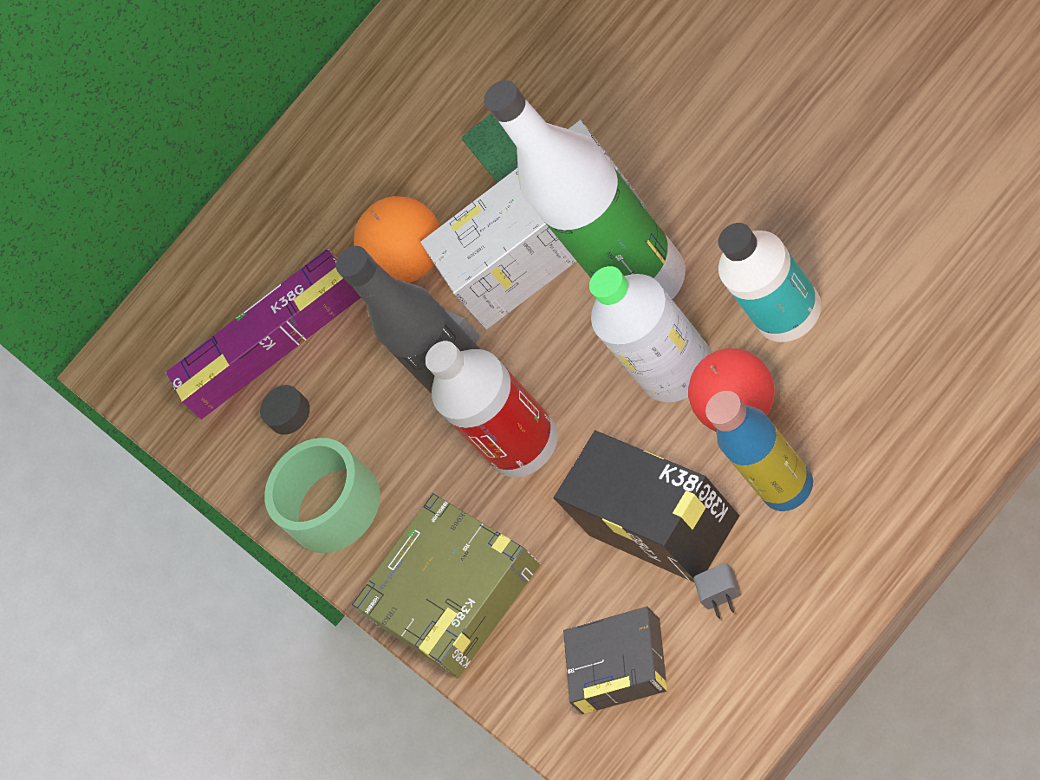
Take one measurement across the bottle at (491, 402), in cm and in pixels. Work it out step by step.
Real size ≈ 6.7 cm
Endpoints: (459, 432), (516, 379)
Size in the image = √((516 − 459)² + (432 − 379)²) = 78 px
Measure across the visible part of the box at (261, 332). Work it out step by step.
Real size ≈ 5.6 cm
Endpoints: (245, 311), (281, 358)
Size in the image = √((281 − 245)² + (358 − 311)²) = 59 px
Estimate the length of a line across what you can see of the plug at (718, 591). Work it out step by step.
Real size ≈ 3.4 cm
Endpoints: (699, 600), (737, 584)
Size in the image = √((737 − 699)² + (600 − 584)²) = 41 px
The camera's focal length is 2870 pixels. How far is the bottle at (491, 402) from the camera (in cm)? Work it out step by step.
Depth = focal length × real size / size in the image = 2870 × 6.7 / 78 = 246.5 cm
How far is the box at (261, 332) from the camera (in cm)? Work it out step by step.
Depth = focal length × real size / size in the image = 2870 × 5.6 / 59 = 272.4 cm
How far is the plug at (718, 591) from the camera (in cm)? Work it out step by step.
Depth = focal length × real size / size in the image = 2870 × 3.4 / 41 = 238.0 cm
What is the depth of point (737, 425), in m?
2.293
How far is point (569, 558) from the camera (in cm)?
246.7
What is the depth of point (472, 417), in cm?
244.4
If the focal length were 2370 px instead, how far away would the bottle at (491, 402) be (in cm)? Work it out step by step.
Depth = focal length × real size / size in the image = 2370 × 6.7 / 78 = 203.6 cm
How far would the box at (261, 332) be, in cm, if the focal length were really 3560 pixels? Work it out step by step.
Depth = focal length × real size / size in the image = 3560 × 5.6 / 59 = 337.9 cm
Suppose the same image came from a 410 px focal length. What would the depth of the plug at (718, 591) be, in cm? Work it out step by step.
Depth = focal length × real size / size in the image = 410 × 3.4 / 41 = 34.0 cm
